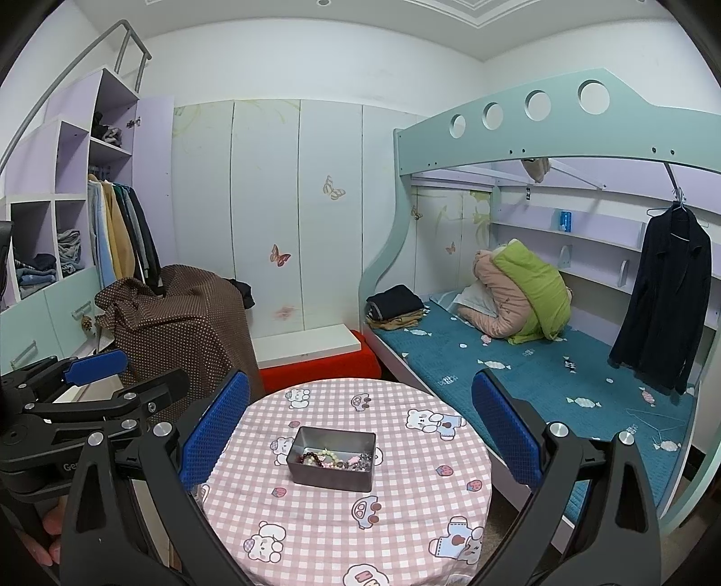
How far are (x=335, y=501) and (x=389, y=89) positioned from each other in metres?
2.073

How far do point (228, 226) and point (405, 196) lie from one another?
1.102m

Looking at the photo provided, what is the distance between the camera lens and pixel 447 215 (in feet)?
6.192

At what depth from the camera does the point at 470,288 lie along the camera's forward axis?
1.682 m

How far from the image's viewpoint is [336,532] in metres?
0.309

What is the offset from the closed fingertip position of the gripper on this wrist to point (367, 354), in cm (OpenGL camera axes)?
(3.6, -30.7, -141.6)

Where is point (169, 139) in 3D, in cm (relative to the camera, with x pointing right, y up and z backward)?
(-106.0, 85.5, -109.2)

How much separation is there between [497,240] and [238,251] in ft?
6.268

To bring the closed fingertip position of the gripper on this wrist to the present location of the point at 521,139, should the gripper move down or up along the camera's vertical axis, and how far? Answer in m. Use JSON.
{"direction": "up", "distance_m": 0.589}

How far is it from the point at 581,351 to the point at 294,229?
5.971 ft

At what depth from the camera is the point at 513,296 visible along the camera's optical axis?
136.0 centimetres

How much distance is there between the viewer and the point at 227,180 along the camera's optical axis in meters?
1.341

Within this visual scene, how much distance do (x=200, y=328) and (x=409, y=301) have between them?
3.926 feet

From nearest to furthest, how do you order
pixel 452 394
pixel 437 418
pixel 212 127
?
1. pixel 437 418
2. pixel 452 394
3. pixel 212 127

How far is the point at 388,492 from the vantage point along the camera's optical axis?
1.264 ft

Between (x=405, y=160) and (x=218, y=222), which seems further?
(x=405, y=160)

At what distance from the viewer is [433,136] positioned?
123.9cm

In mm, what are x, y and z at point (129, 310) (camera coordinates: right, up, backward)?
(-860, -65, -768)

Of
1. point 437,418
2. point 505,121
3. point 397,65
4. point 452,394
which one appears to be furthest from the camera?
point 397,65

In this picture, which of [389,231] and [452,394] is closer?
[452,394]

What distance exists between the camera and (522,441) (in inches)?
2.81

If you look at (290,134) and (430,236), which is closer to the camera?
(290,134)

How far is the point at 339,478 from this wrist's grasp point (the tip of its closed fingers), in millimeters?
366

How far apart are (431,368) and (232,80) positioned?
6.364ft

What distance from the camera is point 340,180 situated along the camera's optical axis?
5.159ft

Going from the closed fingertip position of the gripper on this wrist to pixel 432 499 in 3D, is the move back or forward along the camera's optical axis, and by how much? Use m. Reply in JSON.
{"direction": "forward", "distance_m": 0.232}

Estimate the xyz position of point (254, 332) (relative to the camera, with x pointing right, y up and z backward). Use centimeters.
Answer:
(-65.5, -24.2, -163.3)
